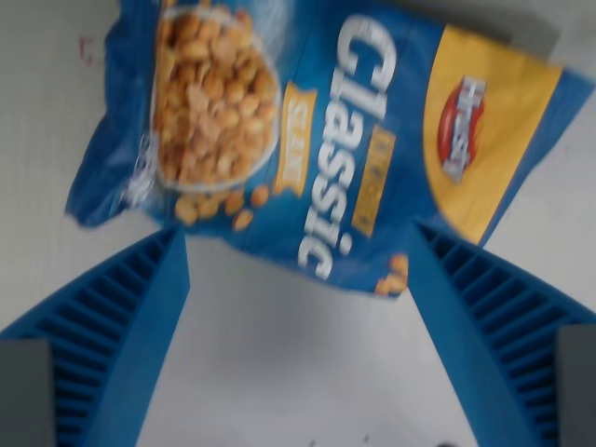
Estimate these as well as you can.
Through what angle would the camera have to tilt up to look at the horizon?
about 68 degrees
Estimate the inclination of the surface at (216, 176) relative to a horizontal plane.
about 4 degrees
